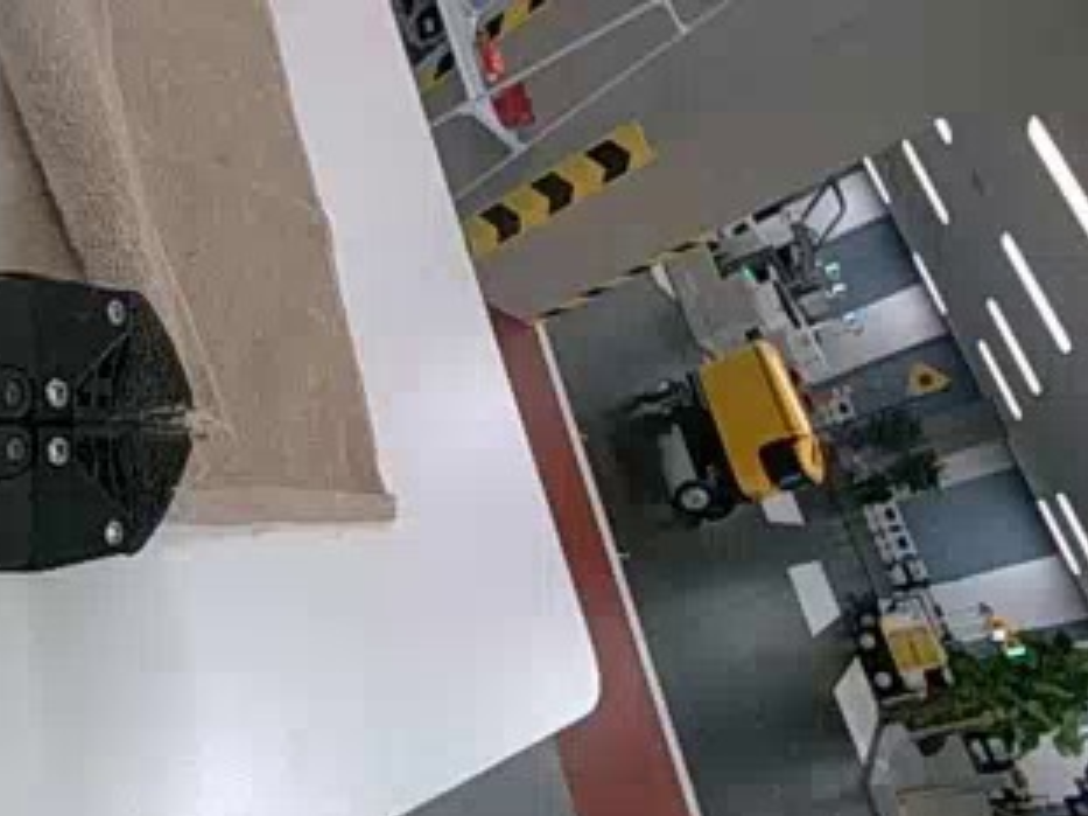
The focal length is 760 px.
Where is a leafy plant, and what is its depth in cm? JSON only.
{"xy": [1023, 691], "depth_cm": 698.6}
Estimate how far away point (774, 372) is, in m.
3.827
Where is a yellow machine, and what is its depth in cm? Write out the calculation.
Pixel: (750, 411)
Endpoints: (702, 368), (758, 500)
Apparent span = sqrt((758 - 702)**2 + (500 - 368)**2) = 143 px
Real span ~ 73.9 cm
Depth = focal length * real span / apparent span = 760 * 73.9 / 143 = 392.8 cm
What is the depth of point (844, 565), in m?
8.951
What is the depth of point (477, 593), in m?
0.481
